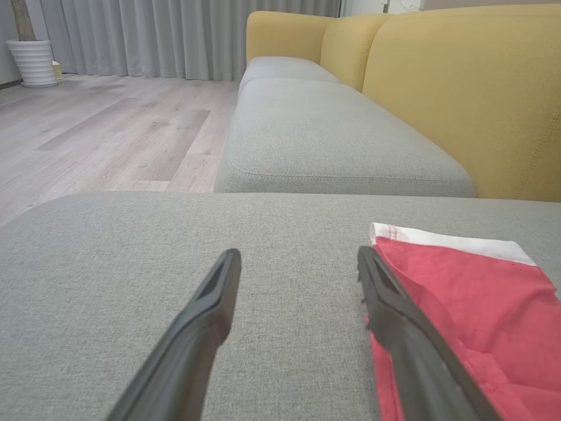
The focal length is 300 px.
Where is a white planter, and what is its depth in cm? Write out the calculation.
Position in the image: (32, 53)
Endpoints: (18, 65), (52, 59)
Apparent size = √((52 - 18)² + (65 - 59)²) = 35 px
Real size ≈ 28.4 cm
Distance = focal length · real size / apparent size = 300 · 28.4 / 35 = 243.4 cm
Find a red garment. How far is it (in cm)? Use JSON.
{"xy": [475, 283], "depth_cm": 20.0}
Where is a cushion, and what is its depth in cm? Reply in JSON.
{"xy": [317, 141], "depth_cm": 65.2}
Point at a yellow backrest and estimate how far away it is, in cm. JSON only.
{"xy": [537, 86], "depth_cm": 54.0}
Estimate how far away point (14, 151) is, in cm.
135.4
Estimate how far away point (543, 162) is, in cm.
56.2
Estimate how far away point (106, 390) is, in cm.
17.7
